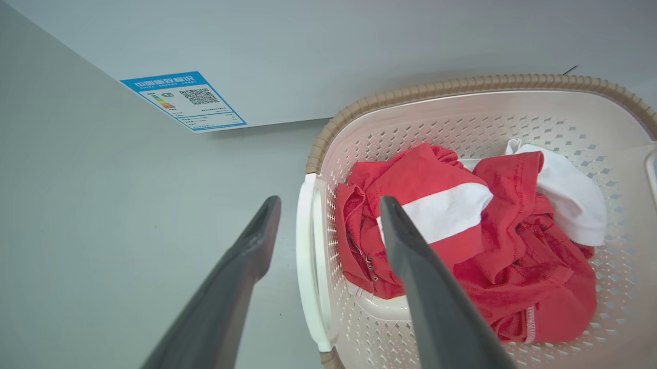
depth at the surface at [370, 175] (millimeters): 237
the surface at [500, 154] z distance from camera (millimeters): 261
camera depth of the surface at [555, 90] (millimeters): 187
the surface at [231, 164] depth value (millimeters): 342
estimated depth of the surface at [164, 136] (millimeters): 349
depth reading for the surface at [64, 90] (millimeters): 362
